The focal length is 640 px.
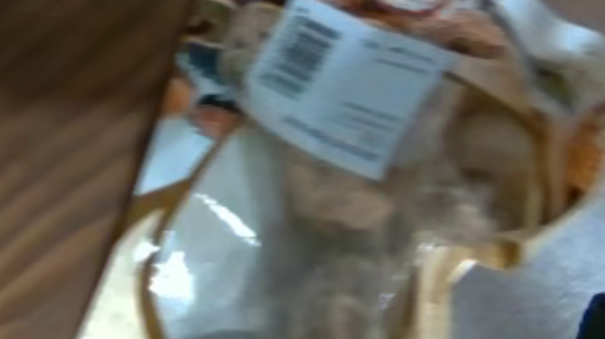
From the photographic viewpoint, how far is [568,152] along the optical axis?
0.507 feet

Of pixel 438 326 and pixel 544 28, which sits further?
pixel 438 326

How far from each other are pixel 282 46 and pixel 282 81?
10mm

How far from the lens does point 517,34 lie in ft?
0.563

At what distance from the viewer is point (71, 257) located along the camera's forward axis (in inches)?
8.09

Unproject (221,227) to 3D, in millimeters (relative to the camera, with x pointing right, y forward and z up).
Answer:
(-25, 198, -18)

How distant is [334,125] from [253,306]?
6.5 centimetres

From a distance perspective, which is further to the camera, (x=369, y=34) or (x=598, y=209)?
(x=598, y=209)

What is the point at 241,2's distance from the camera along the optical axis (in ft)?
0.619

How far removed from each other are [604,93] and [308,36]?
75 millimetres

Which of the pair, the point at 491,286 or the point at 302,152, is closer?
the point at 302,152

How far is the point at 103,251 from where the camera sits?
0.206 metres

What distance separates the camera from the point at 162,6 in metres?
0.192

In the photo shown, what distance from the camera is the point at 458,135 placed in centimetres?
16.5

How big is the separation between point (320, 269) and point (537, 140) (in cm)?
6.6

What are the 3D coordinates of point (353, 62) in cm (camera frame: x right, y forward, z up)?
(1.4, 18.3, 3.0)

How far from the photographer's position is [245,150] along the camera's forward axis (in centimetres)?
19.3
